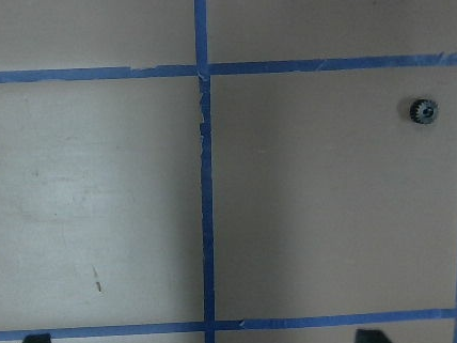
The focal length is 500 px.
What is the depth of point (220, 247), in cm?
46.0
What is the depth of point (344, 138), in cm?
44.5
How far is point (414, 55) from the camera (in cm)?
43.4
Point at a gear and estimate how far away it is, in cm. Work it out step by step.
Location: (423, 109)
Edge pixels: (410, 111), (438, 111)
Size in the image = 438 − 410 = 28 px
Physical size ≈ 2.4 cm
Depth = focal length × physical size ÷ size in the image = 500 × 2.4 ÷ 28 = 42.9 cm
